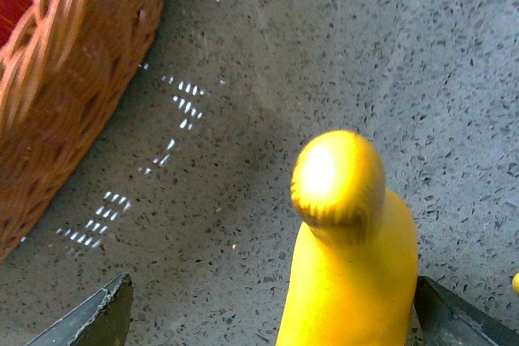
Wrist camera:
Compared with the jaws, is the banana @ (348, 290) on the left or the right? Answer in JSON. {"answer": "right"}
